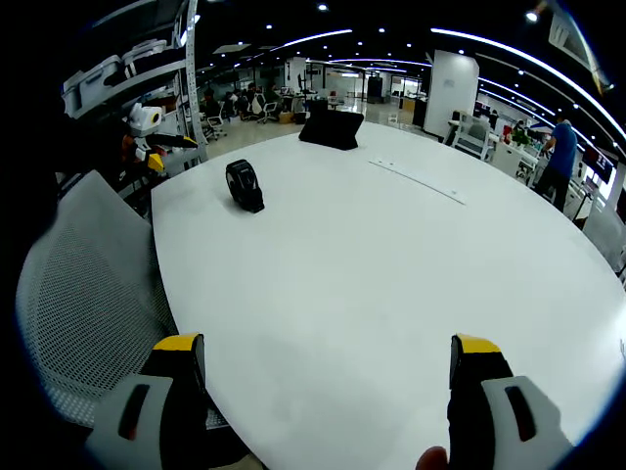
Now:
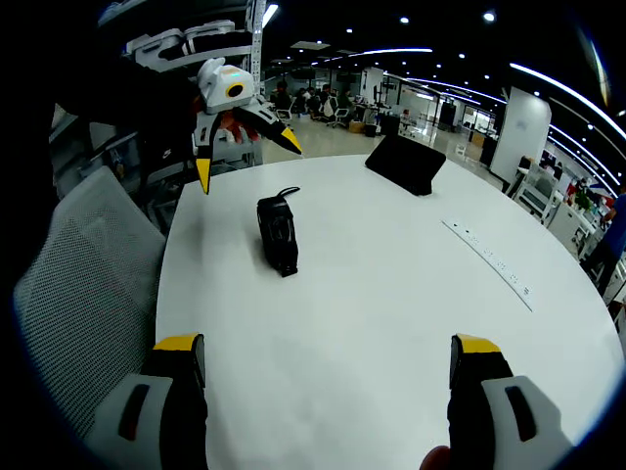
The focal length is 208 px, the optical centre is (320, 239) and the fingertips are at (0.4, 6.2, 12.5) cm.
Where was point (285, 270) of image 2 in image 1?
[255, 208]
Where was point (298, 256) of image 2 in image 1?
[262, 200]
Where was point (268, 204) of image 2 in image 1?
[234, 164]
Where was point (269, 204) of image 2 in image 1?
[235, 164]
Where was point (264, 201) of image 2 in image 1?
[231, 164]
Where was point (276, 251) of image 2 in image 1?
[246, 197]
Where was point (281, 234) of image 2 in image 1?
[249, 180]
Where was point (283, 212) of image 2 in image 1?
[247, 166]
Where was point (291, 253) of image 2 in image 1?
[258, 196]
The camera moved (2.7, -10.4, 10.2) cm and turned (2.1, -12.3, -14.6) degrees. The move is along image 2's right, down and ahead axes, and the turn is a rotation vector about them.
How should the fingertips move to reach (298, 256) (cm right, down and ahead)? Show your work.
In image 1: (262, 200)
Lens distortion: small
Corrected for the turn = (262, 200) rotated by (-2.1, 12.3, 14.6) degrees = (318, 202)
Shift in y = 202 - 256 = -54 px
Pixels from centre = 202 - 239 = -37 px
Depth = (focal length * move down - pixels from centre * move ahead) / shift = (208 * (-10.4) - (-37) * 10.2) / (-54) = (-2163.2 - (-377.4)) / (-54) = -1785.8 / (-54) = 33.1 cm
Right of the camera = (x - centre x) * depth / focal length = (298 - 320) * 33.1 / 208 = -3.5 cm
Down from the camera = (y - centre y) * depth / focal length = (256 - 239) * 33.1 / 208 = 2.7 cm
From the fingertips = (right, down, depth) - fingertips = (-3.5, 2.7, 33.1) - (0.4, 6.2, 12.5) = (-3.9, -3.5, 20.6) cm
If I closed now, would that point be between the fingertips? no
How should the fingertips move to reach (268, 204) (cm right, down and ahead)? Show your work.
In image 1: (234, 164)
Lens distortion: too large to triangulate
Depth by eye ~ 27.3 cm
Right of the camera ~ -7.1 cm
Down from the camera ~ -4.8 cm
From the fingertips = (right, down, depth) - fingertips = (-7.1, -4.8, 27.3) - (0.4, 6.2, 12.5) = (-7.5, -11.0, 14.8) cm
If I closed now, would that point be between the fingertips? no
